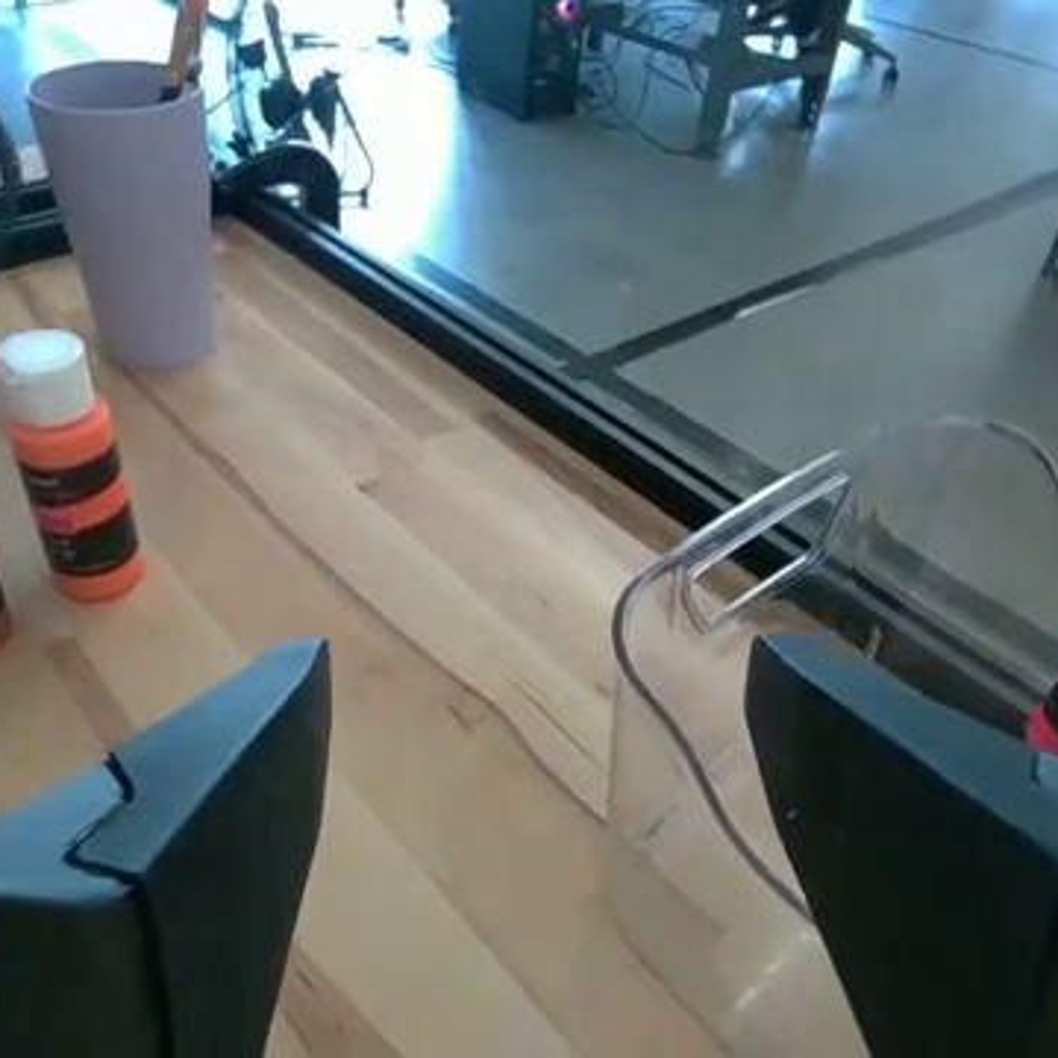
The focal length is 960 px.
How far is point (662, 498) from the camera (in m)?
0.417
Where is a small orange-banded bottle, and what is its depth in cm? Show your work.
Location: (60, 430)
Opposite edges: (25, 478), (117, 449)
Apparent span = sqrt((117 - 25)^2 + (478 - 449)^2) = 96 px
Actual span ≈ 3.2 cm
Depth = focal length * actual span / apparent span = 960 * 3.2 / 96 = 32.0 cm
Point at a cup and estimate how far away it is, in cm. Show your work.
Location: (119, 142)
Opposite edges: (106, 64), (181, 366)
Apparent span = sqrt((181 - 106)^2 + (366 - 64)^2) = 311 px
Actual span ≈ 14.5 cm
Depth = focal length * actual span / apparent span = 960 * 14.5 / 311 = 44.8 cm
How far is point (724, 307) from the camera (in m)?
2.390
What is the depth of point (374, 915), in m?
0.272
